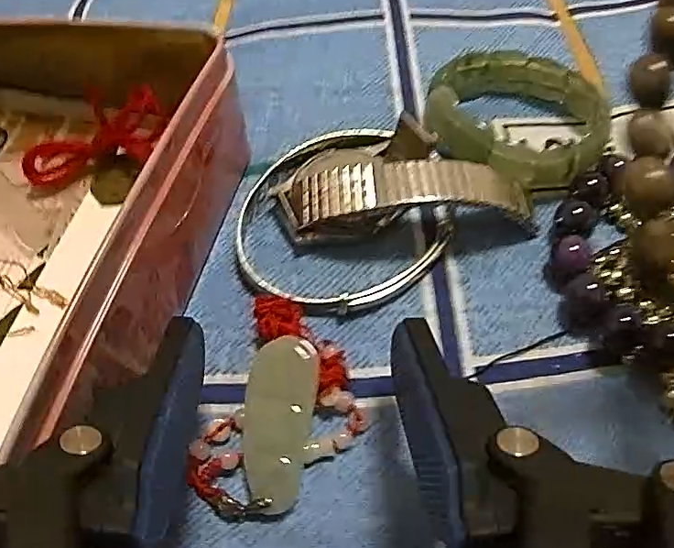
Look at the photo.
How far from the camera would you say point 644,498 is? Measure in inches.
Approx. 2.8 in.

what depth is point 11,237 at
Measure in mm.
Approx. 172 mm.

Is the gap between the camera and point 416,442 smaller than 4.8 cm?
No.

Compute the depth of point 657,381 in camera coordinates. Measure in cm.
Approx. 14.0 cm.

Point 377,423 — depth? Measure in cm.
Approx. 13.9 cm.

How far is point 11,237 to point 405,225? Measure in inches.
Approx. 5.3 in.

